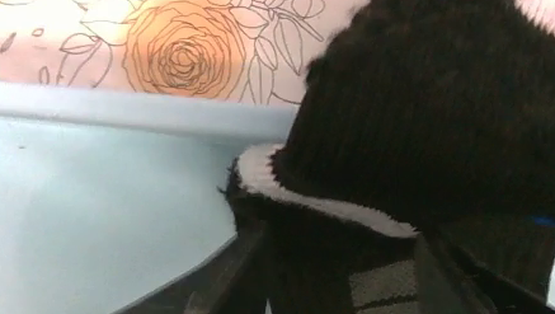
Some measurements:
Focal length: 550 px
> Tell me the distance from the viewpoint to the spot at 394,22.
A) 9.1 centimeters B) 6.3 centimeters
A
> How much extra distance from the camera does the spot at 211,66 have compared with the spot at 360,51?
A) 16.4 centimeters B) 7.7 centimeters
B
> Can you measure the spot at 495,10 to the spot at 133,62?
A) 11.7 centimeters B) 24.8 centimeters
A
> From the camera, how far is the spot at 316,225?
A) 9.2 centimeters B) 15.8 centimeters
B
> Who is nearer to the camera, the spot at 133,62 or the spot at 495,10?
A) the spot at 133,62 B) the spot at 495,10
B
